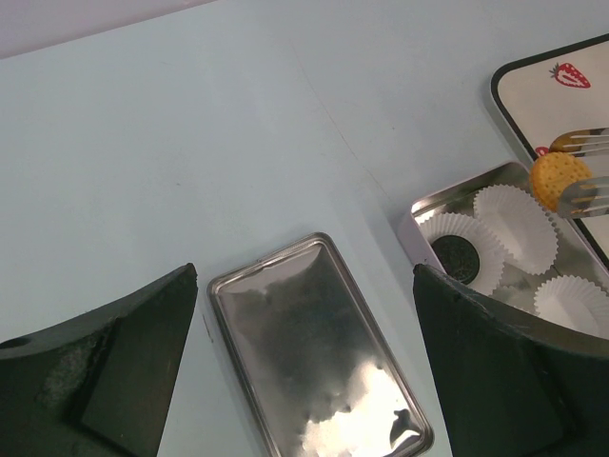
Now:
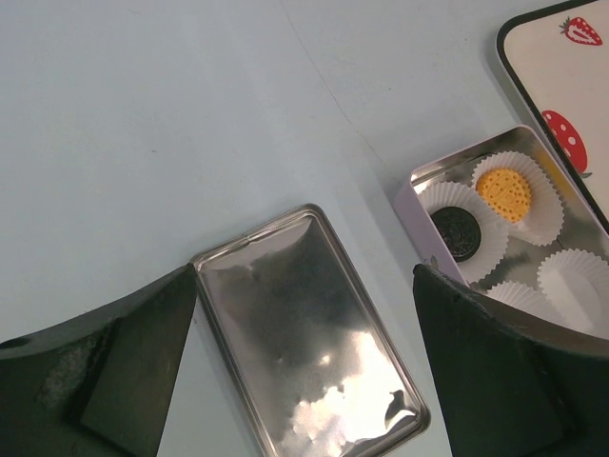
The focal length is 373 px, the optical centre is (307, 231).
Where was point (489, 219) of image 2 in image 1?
[487, 247]
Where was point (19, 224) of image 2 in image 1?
[55, 249]
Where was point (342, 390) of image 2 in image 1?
[349, 408]
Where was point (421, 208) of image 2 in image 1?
[421, 236]
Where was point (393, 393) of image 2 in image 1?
[398, 412]
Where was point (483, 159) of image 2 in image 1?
[481, 191]
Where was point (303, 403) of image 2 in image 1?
[311, 420]
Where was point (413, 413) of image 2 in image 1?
[417, 433]
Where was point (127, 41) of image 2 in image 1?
[157, 87]
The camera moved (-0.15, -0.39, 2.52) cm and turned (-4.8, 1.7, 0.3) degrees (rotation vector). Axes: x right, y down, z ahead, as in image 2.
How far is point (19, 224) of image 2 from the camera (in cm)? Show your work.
Same point in image 1: (55, 249)
Lens distortion: small
Without the rotation = (55, 249) rotated by (4.8, -1.7, -0.3) degrees = (39, 219)
Disparity in x = 39 - 19 = 20 px
Pixels from centre = 39 - 307 = -268 px
Depth = (focal length × move right - pixels from centre × move ahead) / disparity = (373 × (-0.15) - (-268) × 2.52) / 20 = (-55.95 - (-675.36)) / 20 = 619.41 / 20 = 31.0 cm
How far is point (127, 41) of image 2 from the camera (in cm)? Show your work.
Same point in image 1: (157, 87)
Lens distortion: small
Without the rotation = (157, 87) rotated by (4.8, -1.7, -0.3) degrees = (137, 49)
Disparity in x = 137 - 127 = 10 px
Pixels from centre = 137 - 307 = -170 px
Depth = (focal length × move right - pixels from centre × move ahead) / disparity = (373 × (-0.15) - (-170) × 2.52) / 10 = (-55.95 - (-428.4)) / 10 = 372.45 / 10 = 37.2 cm
